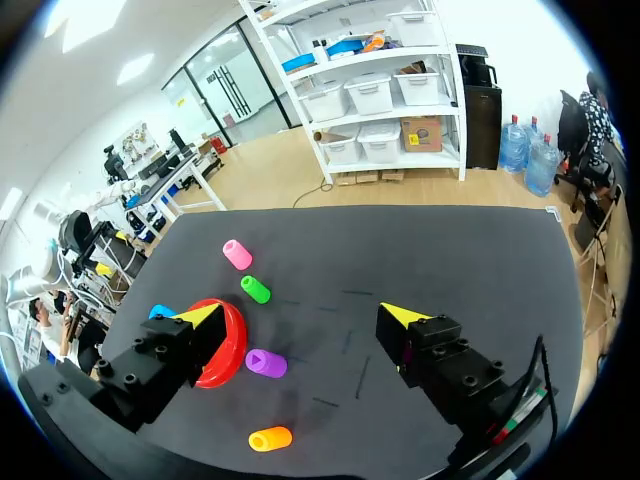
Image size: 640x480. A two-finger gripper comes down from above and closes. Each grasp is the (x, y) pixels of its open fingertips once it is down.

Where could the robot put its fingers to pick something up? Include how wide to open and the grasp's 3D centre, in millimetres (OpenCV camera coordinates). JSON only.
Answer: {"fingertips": [[249, 302], [267, 281]], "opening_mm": 47, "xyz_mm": [-81, 95, 328]}

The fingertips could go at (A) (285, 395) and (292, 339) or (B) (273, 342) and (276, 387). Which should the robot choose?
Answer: B

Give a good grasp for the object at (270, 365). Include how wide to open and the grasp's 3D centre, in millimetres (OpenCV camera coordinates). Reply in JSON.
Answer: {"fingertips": [[263, 382], [274, 346]], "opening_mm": 54, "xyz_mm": [-51, 173, 237]}

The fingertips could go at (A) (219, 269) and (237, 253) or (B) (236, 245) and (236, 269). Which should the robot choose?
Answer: B

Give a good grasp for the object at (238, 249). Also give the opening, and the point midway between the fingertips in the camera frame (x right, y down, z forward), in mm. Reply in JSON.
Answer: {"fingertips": [[228, 266], [249, 246]], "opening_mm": 60, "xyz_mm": [-138, 45, 404]}

